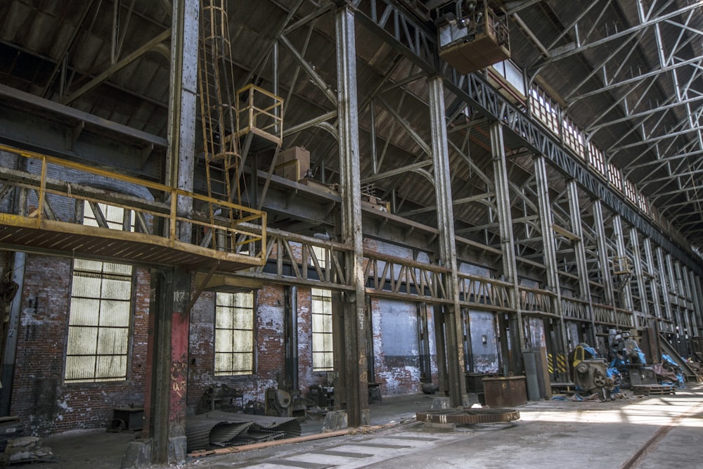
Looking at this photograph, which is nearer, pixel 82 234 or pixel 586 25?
pixel 82 234

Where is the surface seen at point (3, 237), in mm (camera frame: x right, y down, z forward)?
(-4385, 35, 6469)

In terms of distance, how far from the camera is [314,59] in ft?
54.4

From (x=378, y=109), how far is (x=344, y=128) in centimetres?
715

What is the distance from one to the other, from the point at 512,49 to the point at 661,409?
1617 cm

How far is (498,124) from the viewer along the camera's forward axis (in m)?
20.6

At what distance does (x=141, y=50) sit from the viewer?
31.6 ft

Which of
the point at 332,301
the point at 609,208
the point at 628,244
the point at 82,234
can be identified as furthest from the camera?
the point at 628,244

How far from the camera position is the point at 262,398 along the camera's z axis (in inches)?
675

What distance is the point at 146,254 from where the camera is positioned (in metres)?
7.84

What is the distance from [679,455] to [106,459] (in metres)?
9.33

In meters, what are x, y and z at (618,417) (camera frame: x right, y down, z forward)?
(6.34, 4.34, 12.19)

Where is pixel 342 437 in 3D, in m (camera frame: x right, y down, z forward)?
(-0.19, 4.17, 10.52)

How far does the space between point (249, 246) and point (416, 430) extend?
544 cm

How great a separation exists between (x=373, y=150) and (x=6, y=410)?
12.1 metres

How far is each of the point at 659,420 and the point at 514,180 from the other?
1838cm

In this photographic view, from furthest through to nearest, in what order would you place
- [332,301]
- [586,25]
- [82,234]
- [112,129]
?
[586,25] → [332,301] → [112,129] → [82,234]

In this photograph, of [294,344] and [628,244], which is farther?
[628,244]

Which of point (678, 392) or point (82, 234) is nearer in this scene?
point (82, 234)

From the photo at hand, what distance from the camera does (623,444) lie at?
27.5 ft

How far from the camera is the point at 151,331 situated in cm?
852

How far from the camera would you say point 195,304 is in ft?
52.4

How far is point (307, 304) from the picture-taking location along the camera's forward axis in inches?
772
